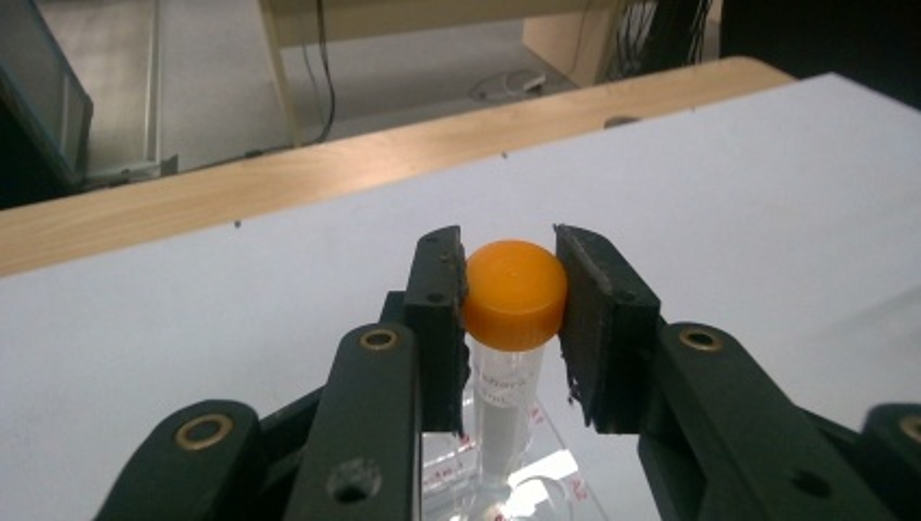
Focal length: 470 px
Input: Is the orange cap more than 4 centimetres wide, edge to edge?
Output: no
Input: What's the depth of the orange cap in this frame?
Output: ~9.5 centimetres
